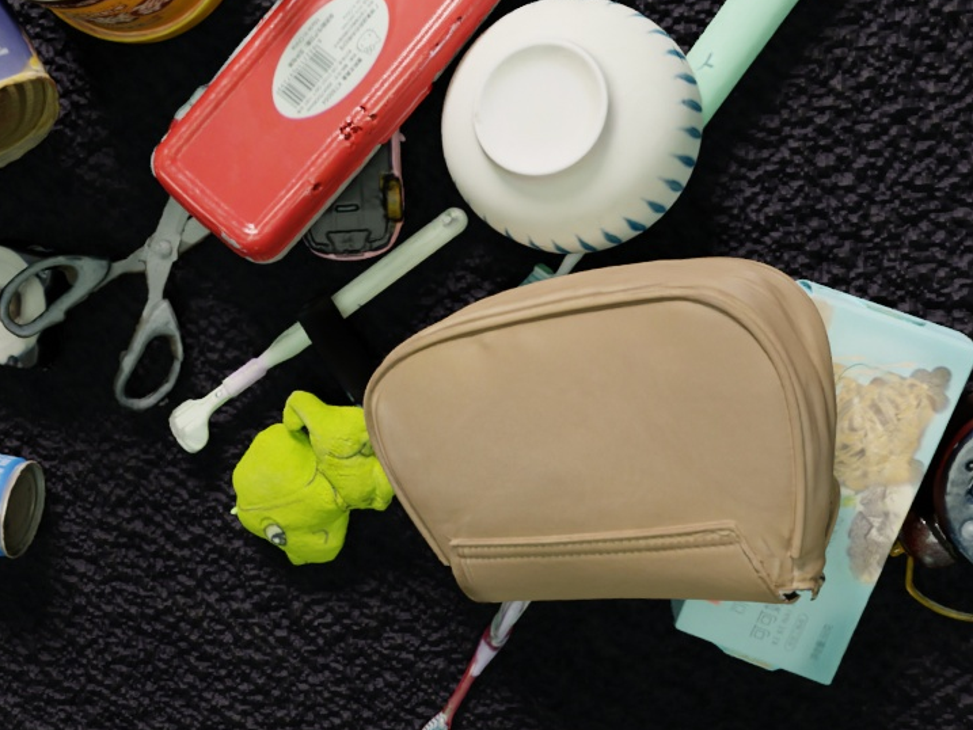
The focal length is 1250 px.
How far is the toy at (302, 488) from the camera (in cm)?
63.2
